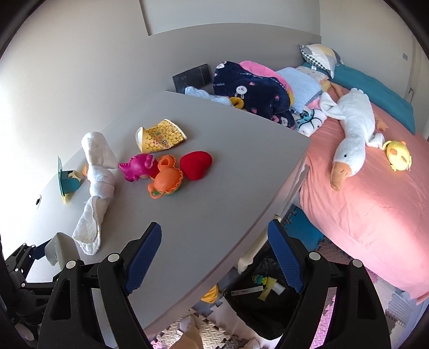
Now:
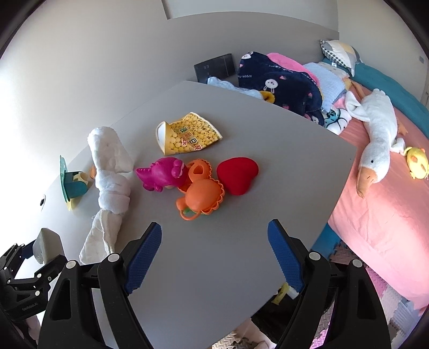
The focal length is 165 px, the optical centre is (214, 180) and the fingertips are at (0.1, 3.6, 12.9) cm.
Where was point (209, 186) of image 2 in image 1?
[171, 173]
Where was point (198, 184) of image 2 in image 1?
[164, 172]
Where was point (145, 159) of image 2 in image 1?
[127, 157]
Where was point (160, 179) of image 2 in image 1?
[137, 170]
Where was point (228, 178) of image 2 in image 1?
[187, 167]
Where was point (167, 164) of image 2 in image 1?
[142, 159]
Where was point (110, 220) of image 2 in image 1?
[98, 203]
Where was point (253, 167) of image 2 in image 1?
[208, 158]
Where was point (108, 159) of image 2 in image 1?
[98, 157]
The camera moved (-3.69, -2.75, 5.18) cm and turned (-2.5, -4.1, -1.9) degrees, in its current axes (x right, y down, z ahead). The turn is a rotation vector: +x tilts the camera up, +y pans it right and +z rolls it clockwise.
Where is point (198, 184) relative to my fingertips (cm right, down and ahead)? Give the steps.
Match in image 1: (164, 172)
Lens distortion: too large to triangulate
Estimated depth ≈ 17.2 cm
Right of the camera = (x − centre x) × depth ÷ focal length = (198 − 214) × 17.2 ÷ 165 = -1.7 cm
Down from the camera = (y − centre y) × depth ÷ focal length = (184 − 180) × 17.2 ÷ 165 = 0.4 cm
From the fingertips = (right, down, depth) − fingertips = (-1.7, 0.4, 17.2) − (0.1, 3.6, 12.9) = (-1.8, -3.2, 4.3) cm
Between the fingers? no
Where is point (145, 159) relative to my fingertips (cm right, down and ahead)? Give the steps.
Match in image 1: (127, 157)
Lens distortion: too large to triangulate
Estimated depth ≈ 25.5 cm
Right of the camera ≈ -11.5 cm
Down from the camera ≈ -3.5 cm
From the fingertips = (right, down, depth) − fingertips = (-11.5, -3.5, 25.5) − (0.1, 3.6, 12.9) = (-11.6, -7.1, 12.6) cm
Between the fingers? no
